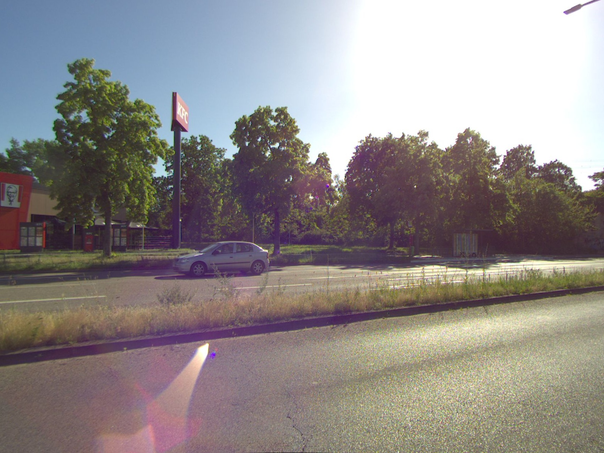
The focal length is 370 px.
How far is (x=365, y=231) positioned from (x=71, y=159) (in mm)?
42673

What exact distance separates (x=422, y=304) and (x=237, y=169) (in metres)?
20.2

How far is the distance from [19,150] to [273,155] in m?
51.2

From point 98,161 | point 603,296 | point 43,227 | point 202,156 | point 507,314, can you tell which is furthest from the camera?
point 202,156

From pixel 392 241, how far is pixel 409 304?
1564 inches

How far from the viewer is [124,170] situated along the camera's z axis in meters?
20.0

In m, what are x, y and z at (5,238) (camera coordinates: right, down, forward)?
(-23.70, 0.90, 29.08)

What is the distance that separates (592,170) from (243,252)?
88580 millimetres

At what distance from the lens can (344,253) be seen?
31.5 m

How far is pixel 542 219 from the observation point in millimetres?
47622

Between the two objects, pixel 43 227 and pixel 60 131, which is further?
pixel 43 227

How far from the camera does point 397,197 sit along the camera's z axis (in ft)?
116

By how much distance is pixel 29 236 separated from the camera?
28863 mm

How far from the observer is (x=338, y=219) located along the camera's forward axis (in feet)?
178

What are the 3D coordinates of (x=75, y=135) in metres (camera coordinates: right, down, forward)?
(-13.04, -5.01, 21.11)

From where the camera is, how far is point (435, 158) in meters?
38.5

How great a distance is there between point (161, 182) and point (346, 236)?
90.3ft

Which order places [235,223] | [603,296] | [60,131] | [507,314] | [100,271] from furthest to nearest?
[235,223] → [60,131] → [100,271] → [603,296] → [507,314]

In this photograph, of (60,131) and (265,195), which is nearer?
(60,131)

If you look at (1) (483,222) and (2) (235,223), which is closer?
(1) (483,222)

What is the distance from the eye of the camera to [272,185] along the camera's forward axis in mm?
26774

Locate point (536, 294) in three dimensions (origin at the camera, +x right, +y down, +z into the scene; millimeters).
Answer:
(6068, 1688, 9738)

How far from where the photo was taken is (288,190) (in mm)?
26772
